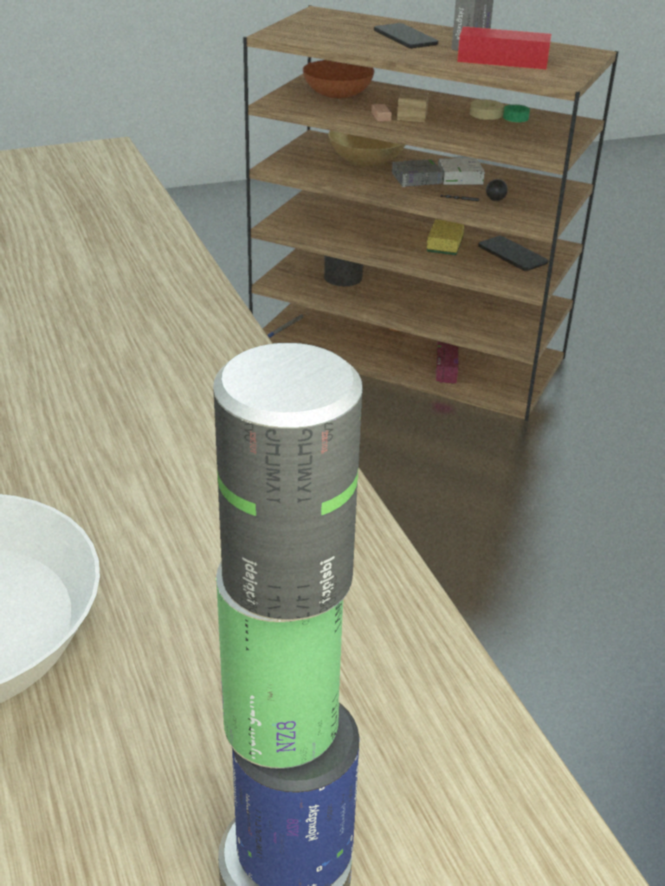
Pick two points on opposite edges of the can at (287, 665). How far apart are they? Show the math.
Physical size ≈ 6.3 cm
Opposite edges: (221, 665), (339, 665)
Apparent size = 339 − 221 = 118 px
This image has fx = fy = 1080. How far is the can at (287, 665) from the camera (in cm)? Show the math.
Depth = focal length × physical size / apparent size = 1080 × 6.3 / 118 = 57.7 cm
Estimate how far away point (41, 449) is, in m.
1.08
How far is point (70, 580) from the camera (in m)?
0.92
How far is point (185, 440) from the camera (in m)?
1.10
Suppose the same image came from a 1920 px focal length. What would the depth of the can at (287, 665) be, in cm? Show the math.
Depth = focal length × physical size / apparent size = 1920 × 6.3 / 118 = 102.5 cm
